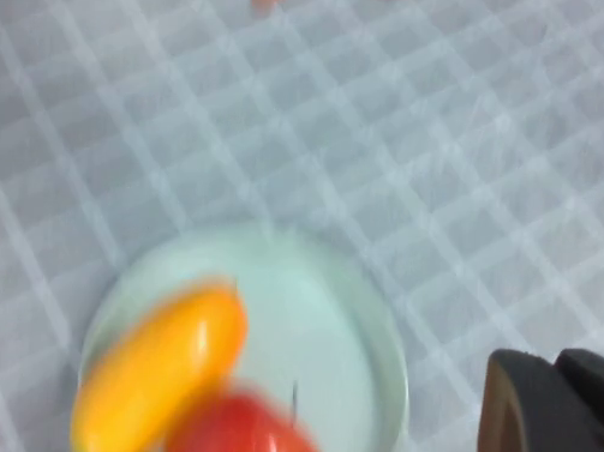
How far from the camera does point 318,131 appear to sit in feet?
1.718

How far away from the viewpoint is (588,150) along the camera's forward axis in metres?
0.522

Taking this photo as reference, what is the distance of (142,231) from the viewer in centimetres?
48.1

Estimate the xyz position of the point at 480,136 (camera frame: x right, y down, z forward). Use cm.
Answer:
(12.6, -6.4, 52.6)

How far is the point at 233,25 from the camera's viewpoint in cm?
57.8

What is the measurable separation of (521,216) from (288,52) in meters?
0.215

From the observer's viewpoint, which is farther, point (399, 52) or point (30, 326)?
point (399, 52)

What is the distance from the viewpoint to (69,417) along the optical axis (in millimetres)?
411

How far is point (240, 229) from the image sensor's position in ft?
1.562

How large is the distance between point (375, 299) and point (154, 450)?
6.40 inches

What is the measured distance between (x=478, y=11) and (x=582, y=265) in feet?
0.766

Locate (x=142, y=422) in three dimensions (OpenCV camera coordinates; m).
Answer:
(-0.079, 0.098, 0.354)

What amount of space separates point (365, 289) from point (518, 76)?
0.220 m

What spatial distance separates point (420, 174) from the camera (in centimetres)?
50.8

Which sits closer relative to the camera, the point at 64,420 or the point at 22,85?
the point at 64,420

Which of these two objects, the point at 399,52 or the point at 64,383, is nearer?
the point at 64,383

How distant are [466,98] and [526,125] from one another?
47 millimetres

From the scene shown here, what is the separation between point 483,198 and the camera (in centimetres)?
49.9

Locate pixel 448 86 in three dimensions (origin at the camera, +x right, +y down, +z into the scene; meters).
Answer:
(0.108, -0.103, 0.551)

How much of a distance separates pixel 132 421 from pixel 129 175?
0.205m

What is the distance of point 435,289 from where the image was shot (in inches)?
18.16
